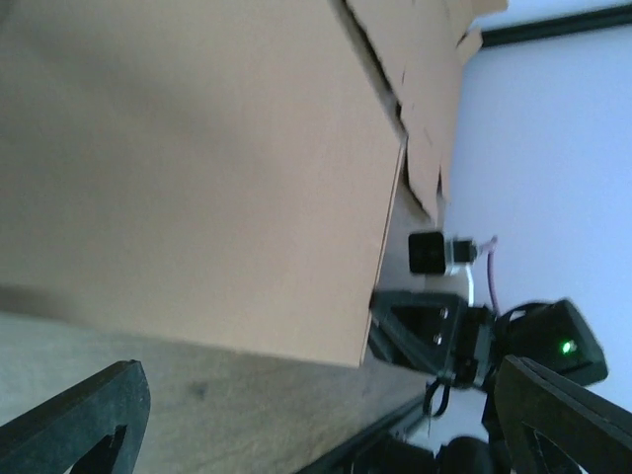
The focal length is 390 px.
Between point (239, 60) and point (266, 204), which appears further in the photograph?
point (266, 204)

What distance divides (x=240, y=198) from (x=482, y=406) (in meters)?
0.738

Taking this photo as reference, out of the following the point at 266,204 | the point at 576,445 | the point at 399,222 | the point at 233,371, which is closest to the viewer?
the point at 576,445

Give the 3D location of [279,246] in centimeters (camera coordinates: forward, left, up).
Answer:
(18.3, 1.9, -0.3)

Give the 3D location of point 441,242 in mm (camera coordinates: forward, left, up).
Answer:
(349, -110, -2)

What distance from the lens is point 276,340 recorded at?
0.185 metres

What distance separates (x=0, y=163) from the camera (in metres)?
0.089

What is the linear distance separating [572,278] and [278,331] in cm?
68.3

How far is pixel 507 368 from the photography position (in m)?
0.090

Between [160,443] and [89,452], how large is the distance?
0.474ft

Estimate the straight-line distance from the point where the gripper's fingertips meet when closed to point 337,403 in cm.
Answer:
32.2

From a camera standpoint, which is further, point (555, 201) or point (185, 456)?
point (555, 201)

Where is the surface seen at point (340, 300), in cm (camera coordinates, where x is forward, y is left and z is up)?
(24.0, -1.2, -3.7)

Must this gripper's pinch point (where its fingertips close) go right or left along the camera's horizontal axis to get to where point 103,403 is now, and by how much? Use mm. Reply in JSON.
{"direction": "left", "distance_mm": 44}

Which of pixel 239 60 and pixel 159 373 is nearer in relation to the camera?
pixel 239 60

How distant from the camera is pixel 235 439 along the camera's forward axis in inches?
10.11

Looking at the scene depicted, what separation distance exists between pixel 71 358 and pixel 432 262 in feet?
0.937

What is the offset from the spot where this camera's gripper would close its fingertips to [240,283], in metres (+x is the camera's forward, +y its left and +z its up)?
(0.067, 0.034, 0.017)

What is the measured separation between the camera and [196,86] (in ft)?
0.441

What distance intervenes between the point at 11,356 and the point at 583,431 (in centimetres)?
17.8

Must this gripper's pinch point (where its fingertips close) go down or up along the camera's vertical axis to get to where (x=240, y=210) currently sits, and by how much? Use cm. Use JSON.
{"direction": "up", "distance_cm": 4.7}

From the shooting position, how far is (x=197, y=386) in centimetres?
22.4

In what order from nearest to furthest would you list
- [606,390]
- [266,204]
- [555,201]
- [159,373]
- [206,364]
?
[266,204]
[159,373]
[206,364]
[606,390]
[555,201]

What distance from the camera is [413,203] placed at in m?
0.567

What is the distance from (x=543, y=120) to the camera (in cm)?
75.0

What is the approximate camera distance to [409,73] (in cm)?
50.9

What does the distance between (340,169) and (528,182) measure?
2.131 ft
